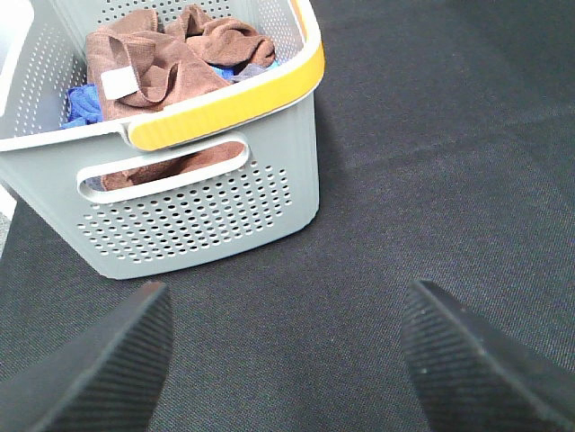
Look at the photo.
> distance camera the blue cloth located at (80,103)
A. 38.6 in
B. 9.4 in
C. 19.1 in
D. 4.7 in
C
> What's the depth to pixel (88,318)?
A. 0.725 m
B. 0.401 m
B
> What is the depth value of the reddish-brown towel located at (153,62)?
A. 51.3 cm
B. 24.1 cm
A
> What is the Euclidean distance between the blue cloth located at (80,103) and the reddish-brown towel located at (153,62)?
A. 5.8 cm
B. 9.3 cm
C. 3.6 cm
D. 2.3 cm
B
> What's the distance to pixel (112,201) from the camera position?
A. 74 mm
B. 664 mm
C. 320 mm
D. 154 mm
C
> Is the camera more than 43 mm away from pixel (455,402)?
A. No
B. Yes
B
